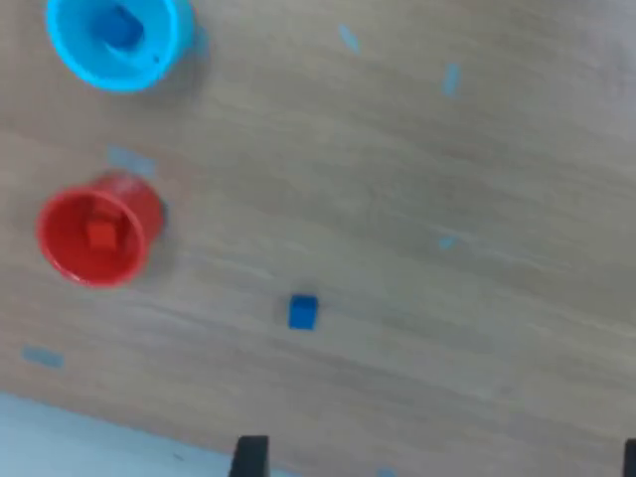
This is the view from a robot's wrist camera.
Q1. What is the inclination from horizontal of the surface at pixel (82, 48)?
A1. 87 degrees

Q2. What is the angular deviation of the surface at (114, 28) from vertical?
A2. 87 degrees

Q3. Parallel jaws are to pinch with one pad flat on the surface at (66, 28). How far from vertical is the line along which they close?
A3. 86 degrees

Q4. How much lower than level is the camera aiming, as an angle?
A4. 66 degrees

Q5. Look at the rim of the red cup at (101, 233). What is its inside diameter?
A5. 3 inches

